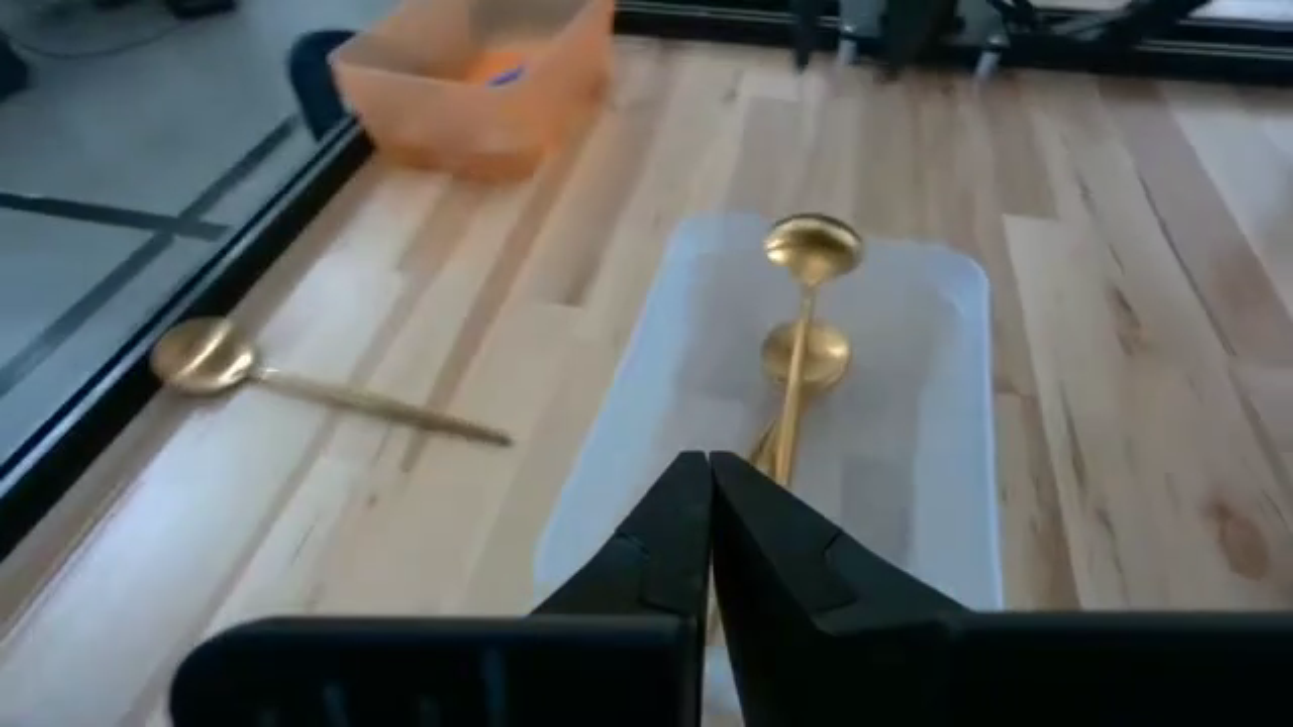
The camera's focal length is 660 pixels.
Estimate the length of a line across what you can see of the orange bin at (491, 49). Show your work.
Actual size ≈ 18.7 cm
Edge pixels: (340, 89), (603, 89)
Size in pixels = 603 - 340 = 263 px
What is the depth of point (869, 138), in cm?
44.8
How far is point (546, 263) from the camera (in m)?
0.369
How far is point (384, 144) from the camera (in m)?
0.424
